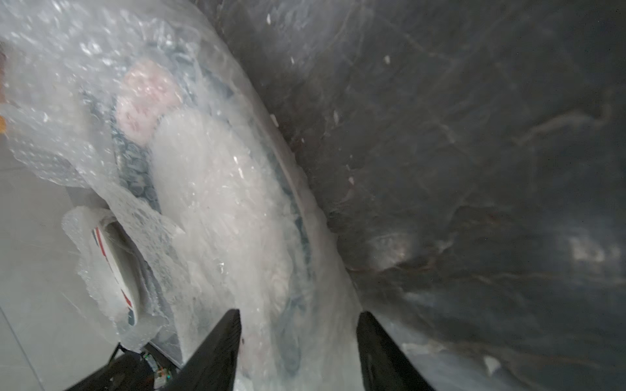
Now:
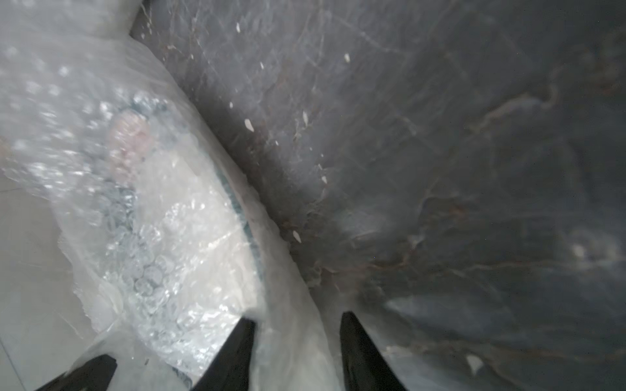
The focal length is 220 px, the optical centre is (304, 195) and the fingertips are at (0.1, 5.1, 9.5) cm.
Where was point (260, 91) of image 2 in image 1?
[289, 86]
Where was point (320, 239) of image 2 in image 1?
[342, 238]
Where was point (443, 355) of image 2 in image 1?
[461, 355]
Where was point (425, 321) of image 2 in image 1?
[446, 322]
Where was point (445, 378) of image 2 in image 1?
[461, 375]
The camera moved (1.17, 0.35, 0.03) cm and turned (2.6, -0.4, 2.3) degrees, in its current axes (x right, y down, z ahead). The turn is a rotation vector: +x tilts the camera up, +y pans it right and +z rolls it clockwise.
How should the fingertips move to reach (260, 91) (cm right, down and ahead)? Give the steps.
Match in image 1: (289, 86)
Lens distortion: small
Without the rotation = (289, 86) rotated by (-2.6, 0.4, -2.3) degrees = (287, 99)
Disparity in x = 287 - 260 = 27 px
Pixels from centre = 287 - 304 = -17 px
Depth = (focal length * move right - pixels from centre * move ahead) / disparity = (220 * 1.17 - (-17) * 0.03) / 27 = (257.4 - (-0.51)) / 27 = 257.91 / 27 = 9.6 cm
Right of the camera ~ -1.9 cm
Down from the camera ~ -4.3 cm
Offset = (right, down, depth) - fingertips = (-1.9, -4.3, 9.6) - (0.1, 5.1, 9.5) = (-2.0, -9.4, 0.1) cm
Would the fingertips close on that exact spot? no
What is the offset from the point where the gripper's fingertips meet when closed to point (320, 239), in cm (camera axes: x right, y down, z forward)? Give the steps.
Match in image 1: (342, 238)
Lens distortion: small
Without the rotation = (342, 238) rotated by (-2.6, 0.4, -2.3) degrees = (346, 247)
Disparity in x = 346 - 320 = 26 px
Pixels from centre = 346 - 304 = 42 px
Depth = (focal length * move right - pixels from centre * move ahead) / disparity = (220 * 1.17 - 42 * 0.03) / 26 = (257.4 - 1.26) / 26 = 256.14 / 26 = 9.9 cm
Right of the camera ~ 0.7 cm
Down from the camera ~ 1.8 cm
Offset = (right, down, depth) - fingertips = (0.7, 1.8, 9.9) - (0.1, 5.1, 9.5) = (0.6, -3.3, 0.4) cm
Would the fingertips close on that exact spot? no
